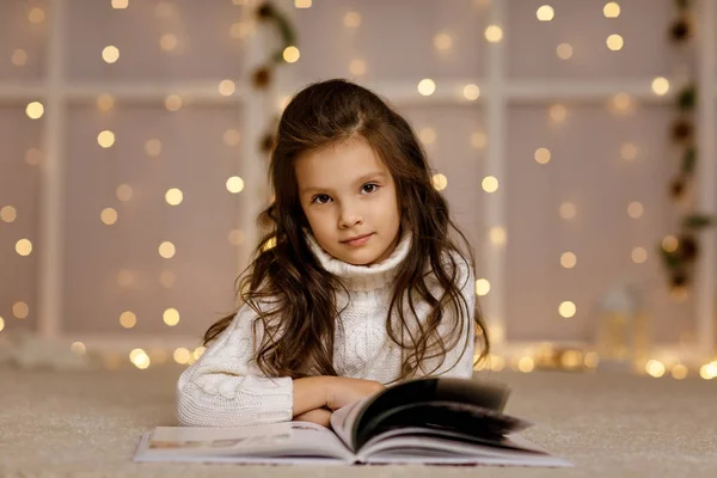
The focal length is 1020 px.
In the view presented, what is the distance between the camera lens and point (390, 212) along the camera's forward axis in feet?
5.17

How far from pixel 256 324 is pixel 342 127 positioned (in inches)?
13.0

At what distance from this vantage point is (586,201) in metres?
3.56

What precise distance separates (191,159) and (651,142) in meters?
1.63

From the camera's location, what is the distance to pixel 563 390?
2340 mm

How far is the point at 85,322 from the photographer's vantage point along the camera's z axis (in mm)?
3660

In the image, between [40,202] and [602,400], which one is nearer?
[602,400]

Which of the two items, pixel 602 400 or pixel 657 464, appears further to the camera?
pixel 602 400

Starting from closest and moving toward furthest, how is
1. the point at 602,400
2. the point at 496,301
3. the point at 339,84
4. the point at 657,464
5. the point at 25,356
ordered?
the point at 657,464 < the point at 339,84 < the point at 602,400 < the point at 25,356 < the point at 496,301

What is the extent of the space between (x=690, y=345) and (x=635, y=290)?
0.30 m

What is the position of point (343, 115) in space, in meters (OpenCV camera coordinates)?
(-0.02, -0.19, 1.56)

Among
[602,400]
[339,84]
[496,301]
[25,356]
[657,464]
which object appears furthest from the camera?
[496,301]

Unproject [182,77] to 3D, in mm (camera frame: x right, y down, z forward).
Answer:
(-634, -583, 3652)

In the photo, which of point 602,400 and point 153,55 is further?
point 153,55

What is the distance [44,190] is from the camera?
11.9 ft

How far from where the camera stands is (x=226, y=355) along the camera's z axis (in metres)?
1.55

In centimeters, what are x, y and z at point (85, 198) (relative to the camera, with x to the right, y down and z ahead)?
(-99, -14, 367)

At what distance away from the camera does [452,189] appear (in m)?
3.55

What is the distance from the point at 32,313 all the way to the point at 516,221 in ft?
5.79

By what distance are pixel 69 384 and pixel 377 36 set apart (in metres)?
1.81

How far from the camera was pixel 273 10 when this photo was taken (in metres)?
3.56

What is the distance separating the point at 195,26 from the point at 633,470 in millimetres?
2825

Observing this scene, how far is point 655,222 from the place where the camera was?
11.6 ft
